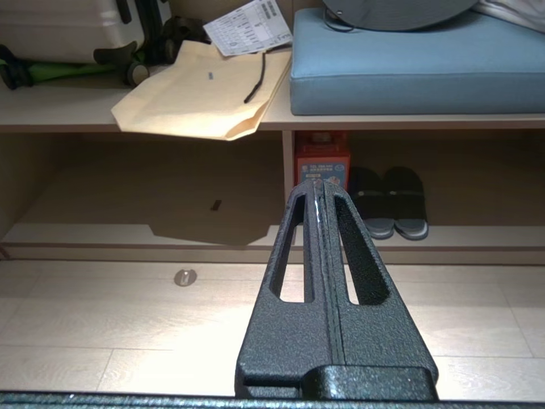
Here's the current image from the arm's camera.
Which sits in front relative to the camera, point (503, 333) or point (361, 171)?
point (503, 333)

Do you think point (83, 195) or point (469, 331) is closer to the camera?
point (469, 331)

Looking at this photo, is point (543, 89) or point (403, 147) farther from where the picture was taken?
point (403, 147)

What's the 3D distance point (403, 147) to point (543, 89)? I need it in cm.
55.1

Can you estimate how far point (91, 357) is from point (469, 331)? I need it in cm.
84.1

